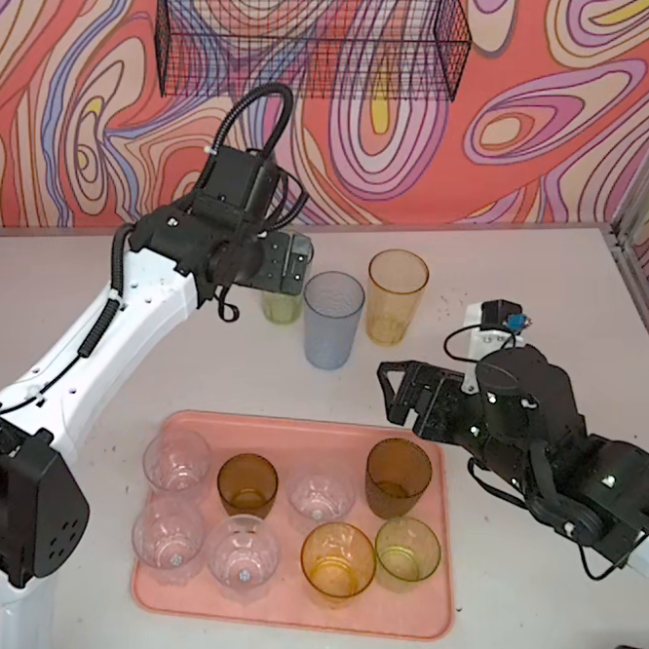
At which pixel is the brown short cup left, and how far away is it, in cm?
(248, 479), 87.2 cm
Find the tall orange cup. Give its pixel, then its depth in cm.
(397, 278), 98.9 cm
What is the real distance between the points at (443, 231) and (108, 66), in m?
0.636
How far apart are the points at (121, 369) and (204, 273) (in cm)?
10.9
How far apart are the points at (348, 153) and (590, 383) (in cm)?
50.8
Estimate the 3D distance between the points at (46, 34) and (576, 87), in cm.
77.3
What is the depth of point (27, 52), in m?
1.014
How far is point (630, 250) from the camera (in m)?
1.268
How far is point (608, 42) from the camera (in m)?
1.015
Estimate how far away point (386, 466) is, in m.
0.870
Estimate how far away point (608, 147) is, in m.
1.151
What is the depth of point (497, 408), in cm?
57.4
